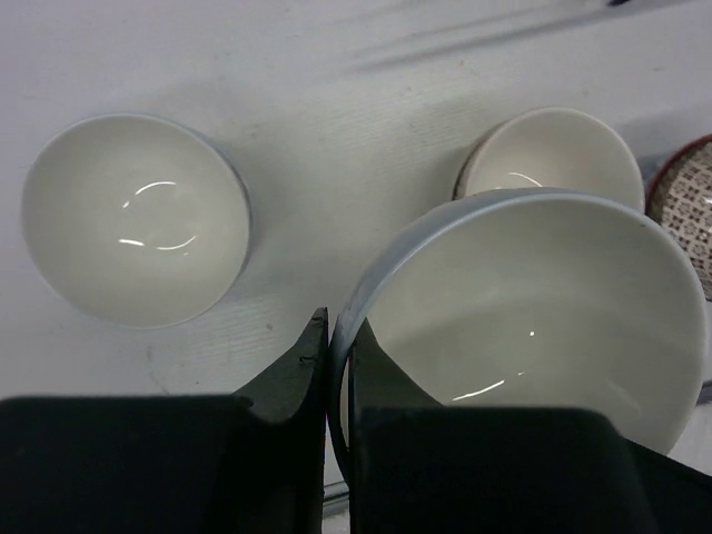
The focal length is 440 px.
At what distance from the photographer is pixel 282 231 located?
1.071 feet

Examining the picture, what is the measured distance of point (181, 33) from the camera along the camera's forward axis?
0.298m

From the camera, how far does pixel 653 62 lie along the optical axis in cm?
33.4

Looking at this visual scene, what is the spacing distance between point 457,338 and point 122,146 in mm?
208

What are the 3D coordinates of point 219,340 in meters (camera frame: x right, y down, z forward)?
(-0.111, 0.054, 0.335)

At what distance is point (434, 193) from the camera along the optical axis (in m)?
0.333

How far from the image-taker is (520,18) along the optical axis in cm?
31.9

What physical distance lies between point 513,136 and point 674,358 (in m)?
0.165

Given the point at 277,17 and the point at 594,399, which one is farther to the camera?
the point at 277,17

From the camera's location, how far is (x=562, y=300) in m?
0.163

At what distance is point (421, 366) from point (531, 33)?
0.282 m

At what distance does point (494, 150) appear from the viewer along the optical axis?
268 mm

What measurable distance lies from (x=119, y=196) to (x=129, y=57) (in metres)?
0.099

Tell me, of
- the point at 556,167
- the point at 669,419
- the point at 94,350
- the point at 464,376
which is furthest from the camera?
the point at 94,350

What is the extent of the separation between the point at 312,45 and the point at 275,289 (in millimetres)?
180

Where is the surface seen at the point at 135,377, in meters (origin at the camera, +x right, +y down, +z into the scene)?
(-0.176, 0.083, 0.333)

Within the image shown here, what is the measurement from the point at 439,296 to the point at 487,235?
0.030m

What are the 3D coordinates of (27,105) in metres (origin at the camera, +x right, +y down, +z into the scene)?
(-0.231, -0.114, 0.295)

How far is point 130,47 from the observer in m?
0.296

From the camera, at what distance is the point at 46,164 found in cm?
22.2

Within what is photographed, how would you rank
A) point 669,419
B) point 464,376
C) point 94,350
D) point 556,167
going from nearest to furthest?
point 669,419 → point 464,376 → point 556,167 → point 94,350

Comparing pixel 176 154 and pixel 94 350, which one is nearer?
pixel 176 154

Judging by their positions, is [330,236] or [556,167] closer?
[556,167]
